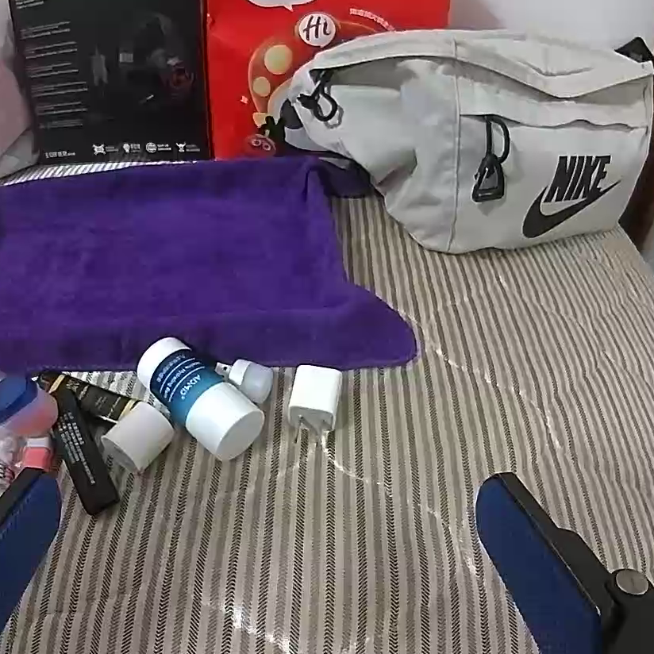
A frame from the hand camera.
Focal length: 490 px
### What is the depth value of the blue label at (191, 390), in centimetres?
26 cm.

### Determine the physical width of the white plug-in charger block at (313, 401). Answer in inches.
1 in.

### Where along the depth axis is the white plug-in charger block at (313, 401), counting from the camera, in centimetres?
27 cm.

